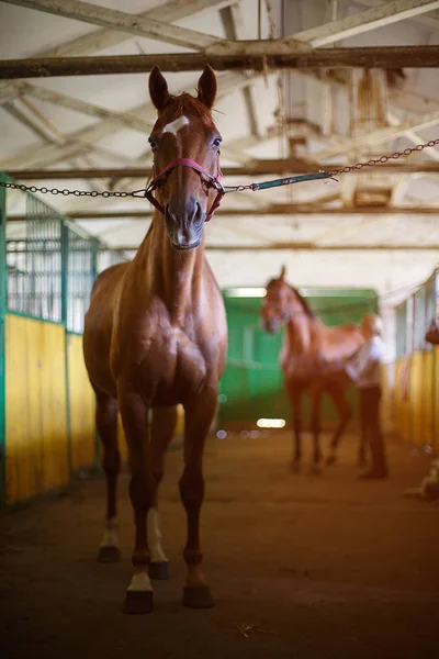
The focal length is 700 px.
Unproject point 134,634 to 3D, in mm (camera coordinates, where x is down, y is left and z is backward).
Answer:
(1198, 335, -2748)

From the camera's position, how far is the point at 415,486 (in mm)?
6898

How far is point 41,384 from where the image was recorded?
20.2ft

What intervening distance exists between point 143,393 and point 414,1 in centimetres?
372

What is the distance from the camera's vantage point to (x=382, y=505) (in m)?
5.83

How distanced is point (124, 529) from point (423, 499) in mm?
2659

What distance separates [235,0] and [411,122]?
8.29 ft

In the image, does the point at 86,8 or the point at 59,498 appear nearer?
the point at 86,8

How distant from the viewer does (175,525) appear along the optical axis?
504 cm

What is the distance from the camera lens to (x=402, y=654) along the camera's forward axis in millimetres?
2529

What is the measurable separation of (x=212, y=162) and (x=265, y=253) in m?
12.7

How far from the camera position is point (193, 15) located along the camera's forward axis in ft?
22.4

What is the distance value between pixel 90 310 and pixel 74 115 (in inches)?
206

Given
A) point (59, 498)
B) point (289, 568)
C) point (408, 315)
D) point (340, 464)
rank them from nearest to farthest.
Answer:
point (289, 568)
point (59, 498)
point (340, 464)
point (408, 315)

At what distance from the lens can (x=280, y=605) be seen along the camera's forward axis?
3.13m

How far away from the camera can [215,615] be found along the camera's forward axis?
2.99 meters

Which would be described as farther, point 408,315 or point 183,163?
point 408,315

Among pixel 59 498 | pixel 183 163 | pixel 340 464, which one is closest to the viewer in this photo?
pixel 183 163

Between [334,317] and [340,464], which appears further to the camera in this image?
[334,317]

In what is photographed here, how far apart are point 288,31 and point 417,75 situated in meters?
1.72

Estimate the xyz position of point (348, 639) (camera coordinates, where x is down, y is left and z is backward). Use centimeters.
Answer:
(119, -50, -269)

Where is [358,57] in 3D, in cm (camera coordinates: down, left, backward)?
(-196, -100, -504)

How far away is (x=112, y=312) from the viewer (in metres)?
3.87
